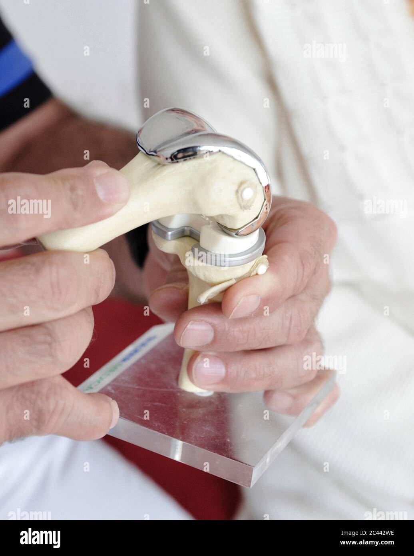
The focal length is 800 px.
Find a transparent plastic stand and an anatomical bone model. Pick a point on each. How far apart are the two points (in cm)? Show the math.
Transparent plastic stand: pixel (189, 415), depth ≈ 40.6 cm
Anatomical bone model: pixel (190, 206), depth ≈ 34.2 cm
Offset across the image ≈ 10.1 cm
Depth offset = 40.6 − 34.2 = 6.4 cm
Distance = √(offset across the image² + depth offset²) = √(10.1² + 6.4²) = 12.0 cm
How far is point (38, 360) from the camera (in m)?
0.33
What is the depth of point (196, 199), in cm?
33.7
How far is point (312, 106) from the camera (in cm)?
54.5
